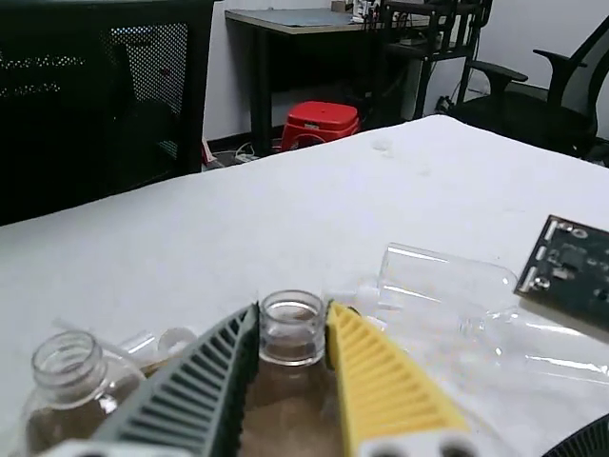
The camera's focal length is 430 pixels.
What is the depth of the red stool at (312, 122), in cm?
161.7
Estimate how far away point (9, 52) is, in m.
0.384
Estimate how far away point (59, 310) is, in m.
0.306
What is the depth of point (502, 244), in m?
0.388
